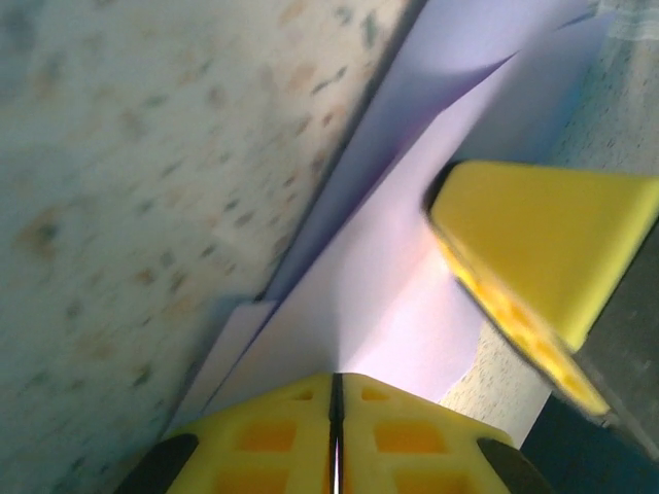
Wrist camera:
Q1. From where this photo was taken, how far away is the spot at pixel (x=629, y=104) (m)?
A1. 0.199

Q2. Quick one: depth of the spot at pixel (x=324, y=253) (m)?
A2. 0.074

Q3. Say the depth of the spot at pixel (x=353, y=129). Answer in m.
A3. 0.067

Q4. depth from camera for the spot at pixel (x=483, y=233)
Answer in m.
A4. 0.081

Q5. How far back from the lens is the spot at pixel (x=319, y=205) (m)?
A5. 0.068

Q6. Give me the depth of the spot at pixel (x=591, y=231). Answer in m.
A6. 0.071

